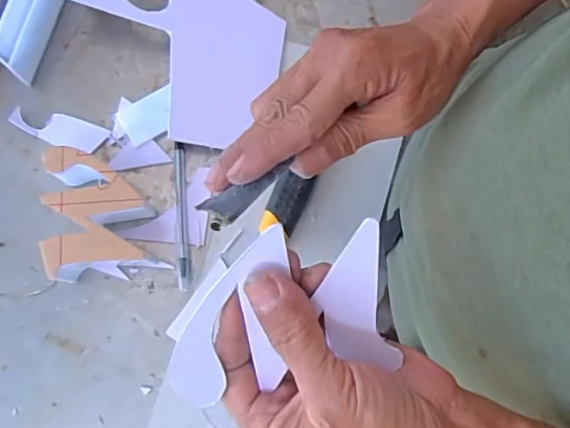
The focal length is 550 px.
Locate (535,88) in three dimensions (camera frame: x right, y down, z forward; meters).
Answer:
(0.125, -0.063, 0.274)

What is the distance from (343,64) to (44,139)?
1.093ft

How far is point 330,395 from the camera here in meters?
0.228

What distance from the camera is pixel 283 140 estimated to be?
28.5 centimetres

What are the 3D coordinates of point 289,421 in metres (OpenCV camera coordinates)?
(0.002, 0.096, 0.252)

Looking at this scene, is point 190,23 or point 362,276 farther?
point 190,23

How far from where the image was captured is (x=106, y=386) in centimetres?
46.3

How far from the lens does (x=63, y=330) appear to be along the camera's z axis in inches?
18.52

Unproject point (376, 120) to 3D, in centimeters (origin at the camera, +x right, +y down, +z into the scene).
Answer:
(5.0, -5.1, 30.1)

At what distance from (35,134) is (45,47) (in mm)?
84

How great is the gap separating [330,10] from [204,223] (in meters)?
0.240

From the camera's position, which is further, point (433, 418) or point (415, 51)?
point (415, 51)

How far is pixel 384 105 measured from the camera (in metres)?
0.299

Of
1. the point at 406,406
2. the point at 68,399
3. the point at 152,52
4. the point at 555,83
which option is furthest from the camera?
the point at 152,52

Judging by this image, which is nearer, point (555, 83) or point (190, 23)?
point (555, 83)

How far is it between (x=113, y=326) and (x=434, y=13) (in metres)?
0.352

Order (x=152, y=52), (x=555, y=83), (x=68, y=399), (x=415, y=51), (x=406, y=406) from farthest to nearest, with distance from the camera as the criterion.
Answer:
(x=152, y=52) > (x=68, y=399) > (x=415, y=51) > (x=555, y=83) > (x=406, y=406)

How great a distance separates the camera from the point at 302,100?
0.958ft

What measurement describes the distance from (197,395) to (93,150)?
310mm

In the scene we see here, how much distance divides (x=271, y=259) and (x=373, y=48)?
124 mm

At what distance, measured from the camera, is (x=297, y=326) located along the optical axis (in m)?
0.239

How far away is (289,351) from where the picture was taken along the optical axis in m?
0.238

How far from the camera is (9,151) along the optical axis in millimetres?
499
